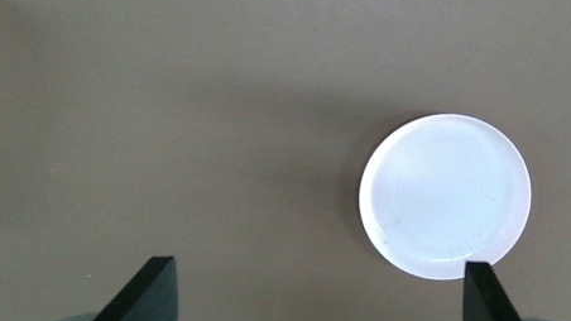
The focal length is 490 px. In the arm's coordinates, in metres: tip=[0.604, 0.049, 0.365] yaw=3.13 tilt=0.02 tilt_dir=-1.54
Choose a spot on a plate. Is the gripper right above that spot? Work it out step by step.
Plate: at (445, 187)
Spot straight below the gripper: (344, 116)
Offset right in the image ~ 0.109 m
Offset up in the image ~ -0.080 m
Image right, in the arm's axes = (cos(yaw), sin(yaw)) = (cos(3.13), sin(3.13)) = (-1.000, 0.012)
Image up, in the arm's axes = (-sin(yaw), cos(yaw)) = (-0.012, -1.000)
Move = offset right * image right + offset up * image up = 0.109 * (-1.000, 0.012) + (-0.080) * (-0.012, -1.000) = (-0.108, 0.081) m
Target = tip + move = (0.604, 0.049) + (-0.108, 0.081) = (0.496, 0.130) m
Length of the move = sqrt((-0.108)**2 + 0.081**2) = 0.135 m
Lined up (within 0.02 m)? 0.135 >= 0.02, so no
